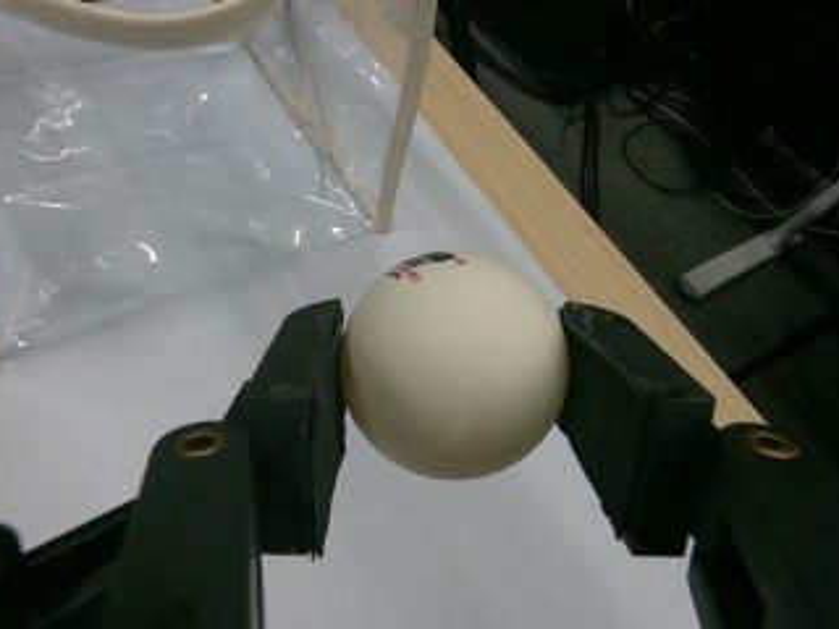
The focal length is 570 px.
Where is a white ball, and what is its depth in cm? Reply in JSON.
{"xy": [454, 352], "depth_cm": 7.6}
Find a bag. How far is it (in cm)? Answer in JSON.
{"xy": [135, 145], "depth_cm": 37.1}
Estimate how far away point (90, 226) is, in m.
0.332
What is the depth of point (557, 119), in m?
1.561
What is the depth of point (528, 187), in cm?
47.6
